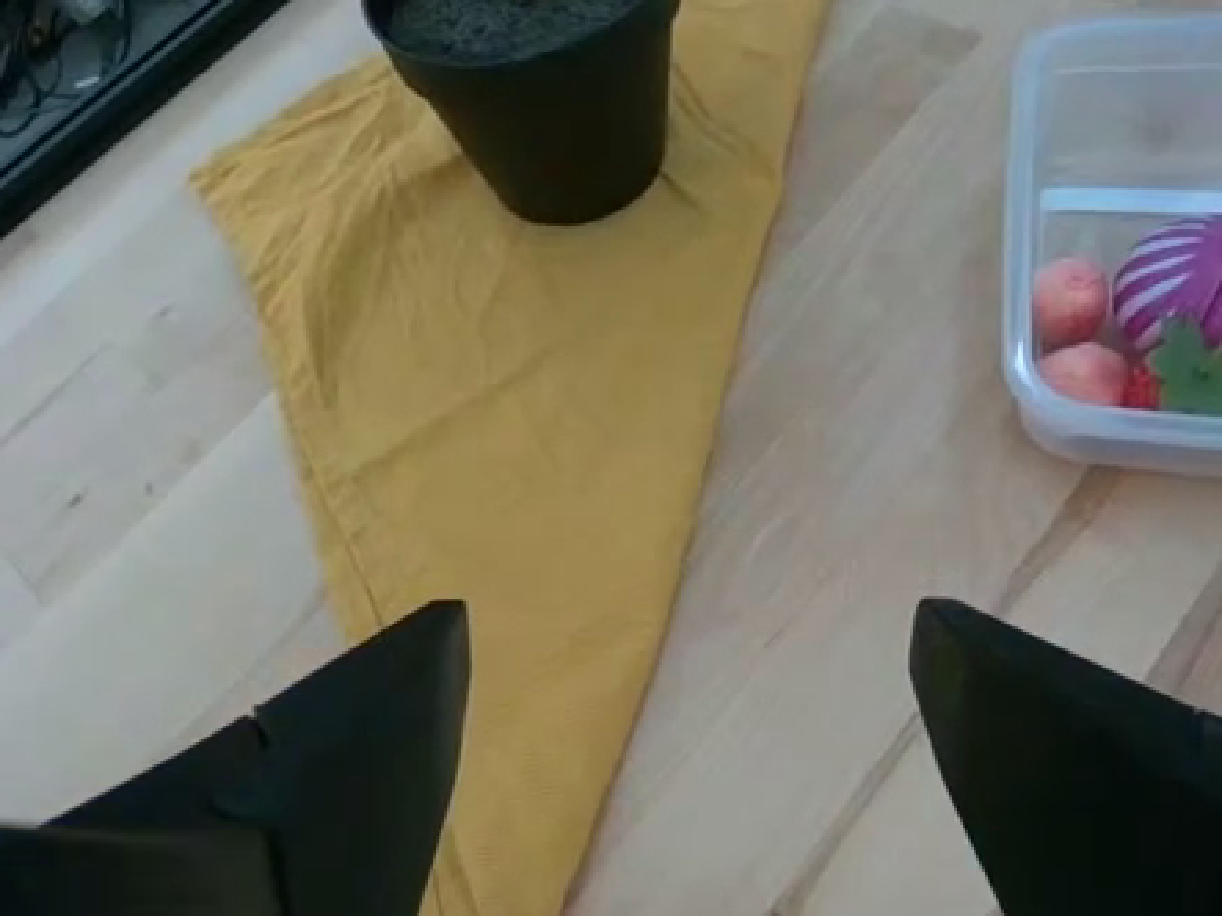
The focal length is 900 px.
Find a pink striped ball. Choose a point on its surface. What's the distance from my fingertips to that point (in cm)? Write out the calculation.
Where the fingertips would meet: pixel (700, 647), depth ~ 11.0 cm
Pink striped ball: pixel (1212, 271), depth ~ 27.3 cm
Ahead = object depth - fingertip depth = 27.3 - 11.0 = 16.3 cm
Right of the fingertips ~ 17.3 cm
Down from the fingertips ~ -8.7 cm
Straight-line distance = sqrt(ahead**2 + right**2 + down**2) = sqrt(16.3**2 + 17.3**2 + (-8.7)**2) = 25.3 cm
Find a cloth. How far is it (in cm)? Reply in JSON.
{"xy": [503, 349], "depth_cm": 36.2}
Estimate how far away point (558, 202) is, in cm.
37.2
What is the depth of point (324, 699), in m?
0.08
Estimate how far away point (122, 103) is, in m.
0.48
